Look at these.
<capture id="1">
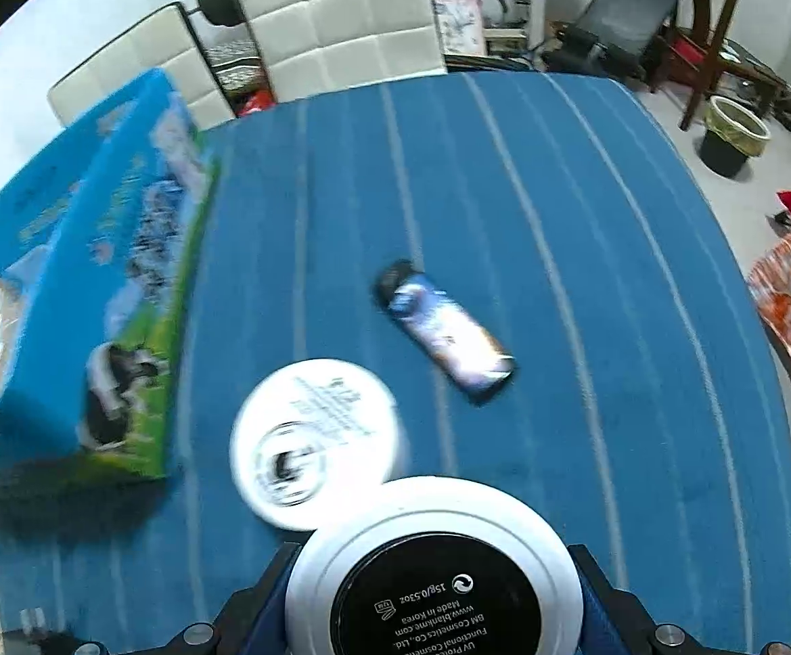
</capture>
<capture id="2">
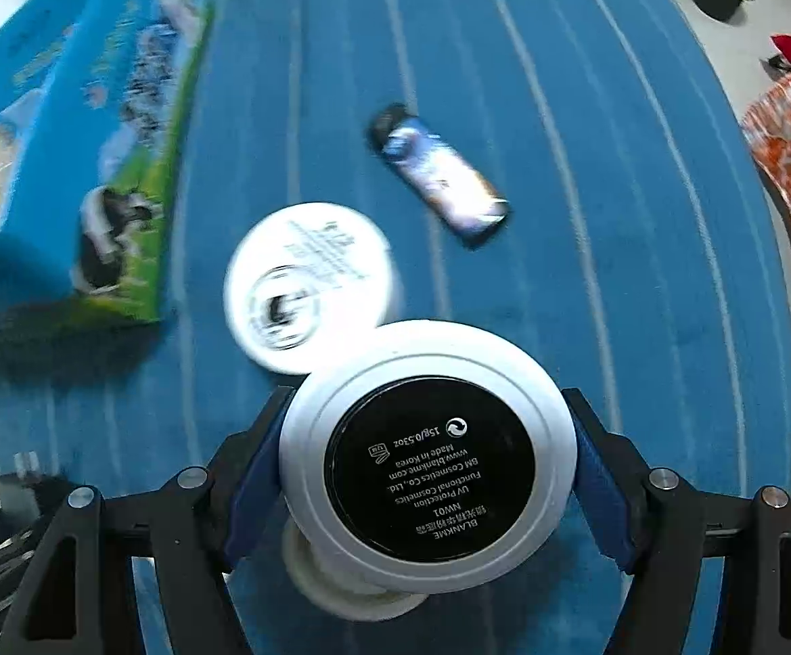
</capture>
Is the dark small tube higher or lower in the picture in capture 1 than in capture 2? lower
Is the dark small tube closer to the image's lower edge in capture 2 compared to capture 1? no
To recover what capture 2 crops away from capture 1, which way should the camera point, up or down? up
